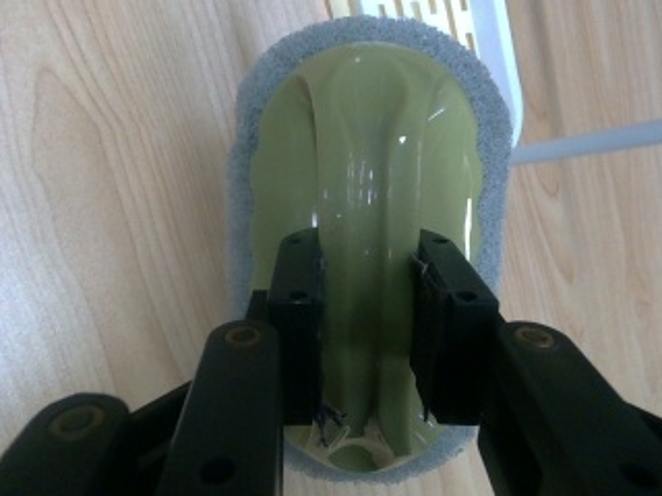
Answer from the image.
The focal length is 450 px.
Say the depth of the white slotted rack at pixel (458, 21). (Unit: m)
Somewhere near 0.217 m.
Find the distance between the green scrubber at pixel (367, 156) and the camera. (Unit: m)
0.092 m, roughly.
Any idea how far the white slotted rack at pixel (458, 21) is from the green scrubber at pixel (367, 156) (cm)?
Looks like 16.3 cm.
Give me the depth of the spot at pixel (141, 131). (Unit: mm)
Maybe 157 mm.
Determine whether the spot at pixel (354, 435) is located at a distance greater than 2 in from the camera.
yes
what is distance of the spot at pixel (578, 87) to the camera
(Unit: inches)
Close to 10.1 in.
